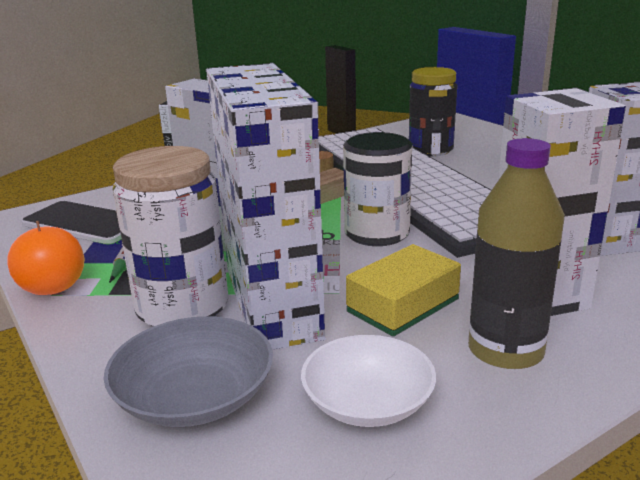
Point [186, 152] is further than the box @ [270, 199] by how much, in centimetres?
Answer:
7.6 cm.
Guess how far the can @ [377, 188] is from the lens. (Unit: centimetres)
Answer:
68.5 cm.
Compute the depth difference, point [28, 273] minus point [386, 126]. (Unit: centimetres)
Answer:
-53.4 cm.
